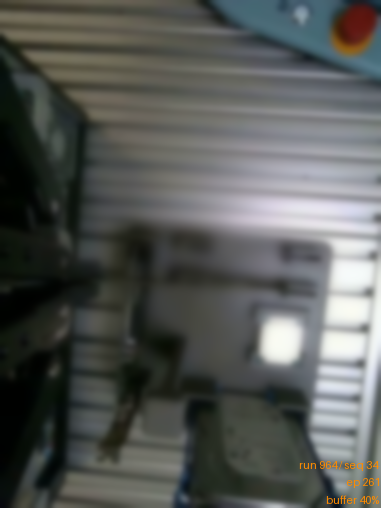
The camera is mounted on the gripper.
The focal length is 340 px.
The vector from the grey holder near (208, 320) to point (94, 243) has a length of 15 cm.
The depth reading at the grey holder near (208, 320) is 37 cm.
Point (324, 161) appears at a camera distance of 35 cm.
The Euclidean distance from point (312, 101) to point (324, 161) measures 6 cm.
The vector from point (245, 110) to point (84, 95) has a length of 17 cm.
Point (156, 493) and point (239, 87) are 47 cm apart.
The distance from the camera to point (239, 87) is 35 cm.
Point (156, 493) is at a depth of 40 cm.
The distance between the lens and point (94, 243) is 37 cm.
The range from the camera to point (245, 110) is 35 cm.
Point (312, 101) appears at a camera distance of 35 cm.
